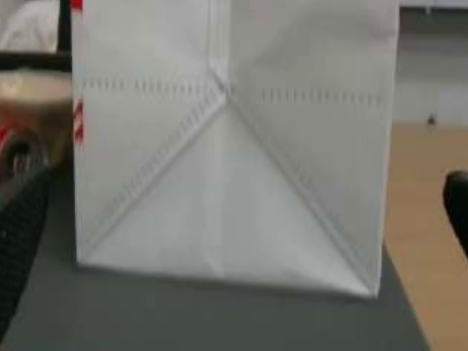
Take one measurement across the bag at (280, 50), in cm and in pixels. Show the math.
Actual size ≈ 18.9 cm
Opposite edges: (72, 50), (396, 50)
Apparent size = 396 - 72 = 324 px
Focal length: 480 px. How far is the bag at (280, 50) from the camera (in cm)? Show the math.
Depth = focal length · actual size / apparent size = 480 · 18.9 / 324 = 28.0 cm
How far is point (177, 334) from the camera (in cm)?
26.2
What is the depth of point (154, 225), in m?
0.31
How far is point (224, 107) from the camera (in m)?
0.29
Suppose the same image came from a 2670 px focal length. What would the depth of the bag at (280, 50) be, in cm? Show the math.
Depth = focal length · actual size / apparent size = 2670 · 18.9 / 324 = 155.7 cm
